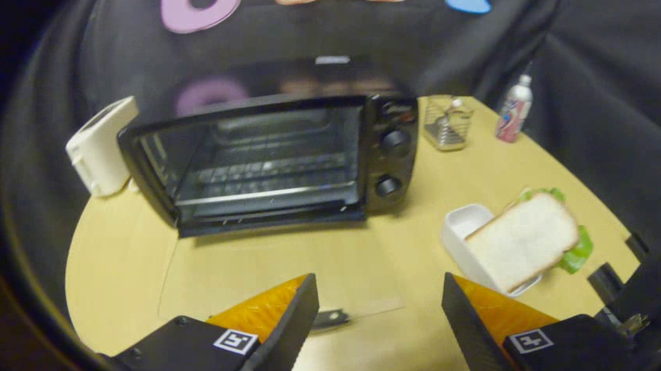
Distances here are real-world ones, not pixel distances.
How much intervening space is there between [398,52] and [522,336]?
30.66 inches

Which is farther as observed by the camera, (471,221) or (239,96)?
(471,221)

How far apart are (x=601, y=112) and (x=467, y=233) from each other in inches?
30.60

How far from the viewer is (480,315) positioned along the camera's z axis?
84 mm

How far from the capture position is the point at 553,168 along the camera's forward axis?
47.4cm

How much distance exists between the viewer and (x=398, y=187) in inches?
12.32

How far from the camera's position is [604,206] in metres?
0.341

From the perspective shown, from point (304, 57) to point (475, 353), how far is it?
74.6cm

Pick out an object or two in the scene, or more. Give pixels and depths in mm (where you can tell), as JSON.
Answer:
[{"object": "small white dish", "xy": [464, 224], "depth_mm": 328}, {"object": "round wooden table", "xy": [366, 364], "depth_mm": 200}, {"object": "bottle", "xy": [515, 110], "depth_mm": 478}, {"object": "black toaster oven", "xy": [287, 154]}, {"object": "wire basket", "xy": [449, 121]}, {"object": "white toaster", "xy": [103, 145]}]

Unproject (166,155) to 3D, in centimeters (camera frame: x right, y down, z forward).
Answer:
(-22.7, -4.3, 29.7)

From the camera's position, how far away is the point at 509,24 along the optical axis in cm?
53.0

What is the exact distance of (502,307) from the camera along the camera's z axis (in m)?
0.086

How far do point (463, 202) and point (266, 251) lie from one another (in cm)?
31.9

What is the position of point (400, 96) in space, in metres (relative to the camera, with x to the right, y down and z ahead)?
(0.068, -0.104, 0.240)

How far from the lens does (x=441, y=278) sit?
0.277m

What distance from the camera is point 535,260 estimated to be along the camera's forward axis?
19.8 centimetres

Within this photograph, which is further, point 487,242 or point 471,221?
point 471,221

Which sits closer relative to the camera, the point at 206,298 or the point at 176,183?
the point at 206,298
